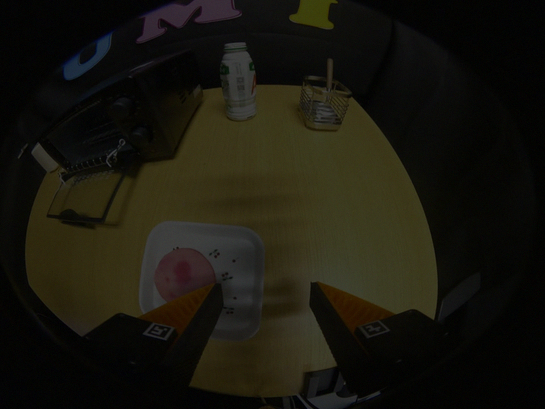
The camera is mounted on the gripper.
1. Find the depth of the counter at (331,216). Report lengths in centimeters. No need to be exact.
24 cm.
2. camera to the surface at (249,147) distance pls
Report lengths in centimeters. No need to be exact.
30 cm.
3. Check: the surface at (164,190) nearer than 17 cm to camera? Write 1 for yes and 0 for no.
0
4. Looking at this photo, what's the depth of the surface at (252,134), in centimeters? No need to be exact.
32 cm.
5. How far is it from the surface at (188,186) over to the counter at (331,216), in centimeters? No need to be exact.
21 cm.
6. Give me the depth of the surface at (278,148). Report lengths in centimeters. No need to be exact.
30 cm.
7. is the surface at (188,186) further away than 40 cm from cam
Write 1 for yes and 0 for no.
0
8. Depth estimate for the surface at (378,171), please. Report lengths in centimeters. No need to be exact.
28 cm.
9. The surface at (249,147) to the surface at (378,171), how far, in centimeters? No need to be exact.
23 cm.
